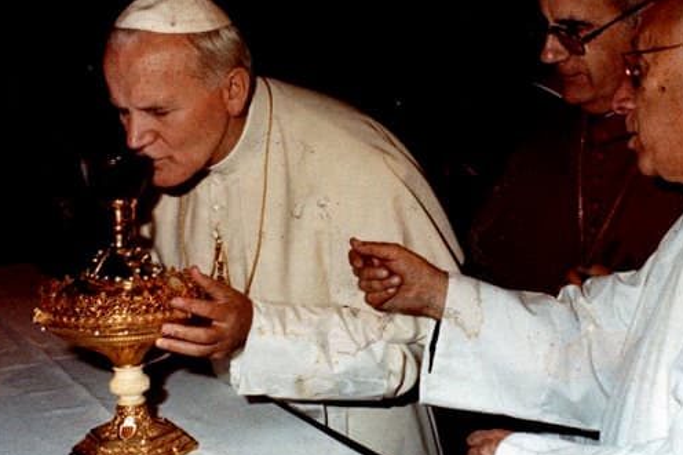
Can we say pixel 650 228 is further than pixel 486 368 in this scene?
Yes

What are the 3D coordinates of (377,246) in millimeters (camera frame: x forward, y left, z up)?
(2588, -98, -50)

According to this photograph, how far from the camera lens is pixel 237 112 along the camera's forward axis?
2.93 m

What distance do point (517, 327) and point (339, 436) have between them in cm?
58

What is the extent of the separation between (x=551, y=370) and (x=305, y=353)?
65 cm

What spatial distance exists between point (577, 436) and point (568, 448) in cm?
82

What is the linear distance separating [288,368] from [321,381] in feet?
0.36

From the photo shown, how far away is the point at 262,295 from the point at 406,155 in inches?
25.5

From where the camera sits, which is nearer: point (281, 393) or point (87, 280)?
point (87, 280)

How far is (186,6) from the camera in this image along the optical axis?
2.77 m

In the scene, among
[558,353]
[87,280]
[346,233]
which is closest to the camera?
[87,280]

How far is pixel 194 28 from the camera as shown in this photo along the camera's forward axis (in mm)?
2759

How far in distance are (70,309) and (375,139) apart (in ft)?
4.32

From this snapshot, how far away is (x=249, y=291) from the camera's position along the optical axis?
3.14 meters

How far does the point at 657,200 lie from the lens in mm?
3335

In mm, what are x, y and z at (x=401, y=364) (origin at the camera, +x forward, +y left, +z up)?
(2709, -167, -382)

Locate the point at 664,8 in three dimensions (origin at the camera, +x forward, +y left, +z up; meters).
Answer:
(1.95, -0.66, 0.44)

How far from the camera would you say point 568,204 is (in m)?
3.59

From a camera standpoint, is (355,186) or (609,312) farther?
(355,186)

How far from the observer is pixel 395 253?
102 inches

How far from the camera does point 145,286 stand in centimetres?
211

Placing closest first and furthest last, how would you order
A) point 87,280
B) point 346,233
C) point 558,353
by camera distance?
point 87,280
point 558,353
point 346,233

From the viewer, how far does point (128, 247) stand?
220cm
